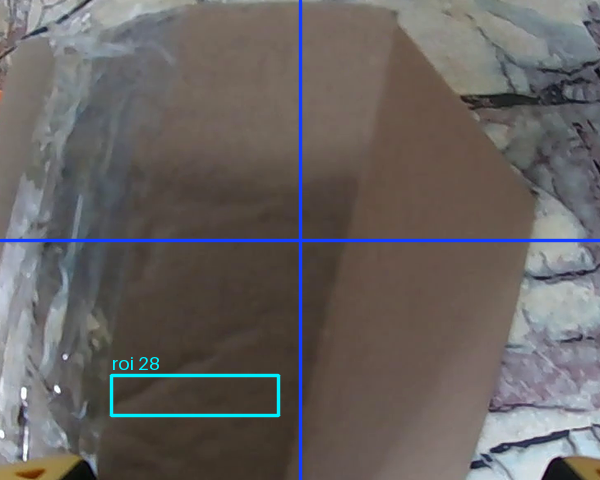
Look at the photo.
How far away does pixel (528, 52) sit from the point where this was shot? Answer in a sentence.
The depth is 9.1 in.
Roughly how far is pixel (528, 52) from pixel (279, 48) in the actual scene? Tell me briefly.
About 7.2 in, straight-line.
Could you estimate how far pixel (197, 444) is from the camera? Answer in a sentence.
I'd estimate 3.5 in.
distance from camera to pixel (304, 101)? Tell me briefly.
Roughly 3.6 in from the viewpoint.
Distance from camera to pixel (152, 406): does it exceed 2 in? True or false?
true
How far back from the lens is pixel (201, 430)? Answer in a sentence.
It's 3.5 in away.
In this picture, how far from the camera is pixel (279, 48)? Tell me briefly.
Around 3.7 in.
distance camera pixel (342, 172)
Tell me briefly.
Estimated at 3.5 in.
